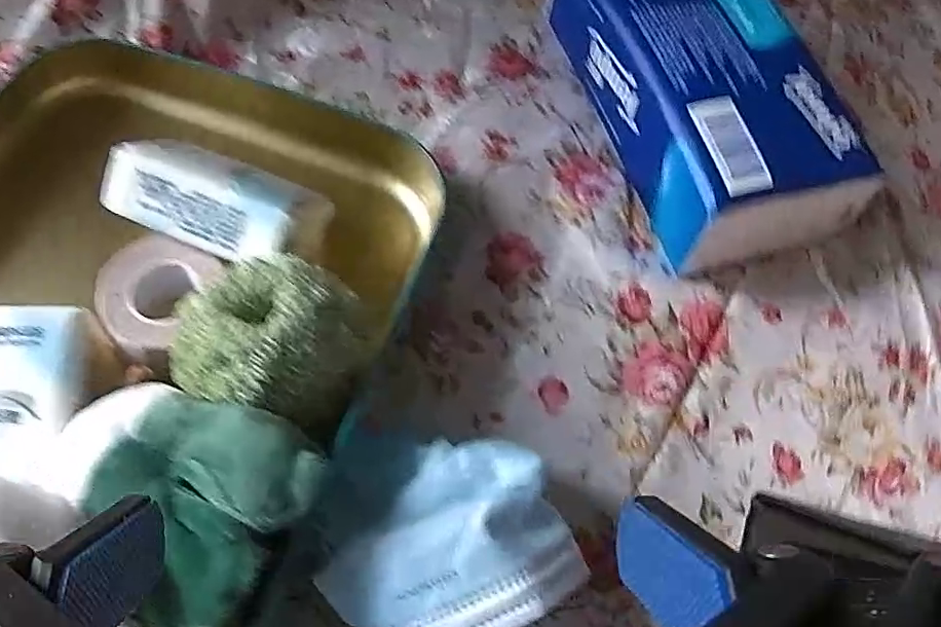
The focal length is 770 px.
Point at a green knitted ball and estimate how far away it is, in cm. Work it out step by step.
Position in the image: (276, 336)
Endpoints: (180, 306), (362, 361)
Size in pixels = sqrt((362 - 180)^2 + (361 - 306)^2) = 190 px
Physical size: about 5.8 cm
Depth = focal length * physical size / size in pixels = 770 * 5.8 / 190 = 23.5 cm
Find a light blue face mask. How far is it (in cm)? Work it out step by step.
Position in the image: (448, 545)
Endpoints: (316, 583), (545, 486)
Size in pixels = sqrt((545 - 316)^2 + (583 - 486)^2) = 249 px
Physical size: about 7.5 cm
Depth = focal length * physical size / size in pixels = 770 * 7.5 / 249 = 23.2 cm
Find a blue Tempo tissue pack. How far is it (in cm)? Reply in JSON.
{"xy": [745, 155], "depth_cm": 26.0}
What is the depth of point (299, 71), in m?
0.342
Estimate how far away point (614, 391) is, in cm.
28.7
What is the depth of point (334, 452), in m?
0.228
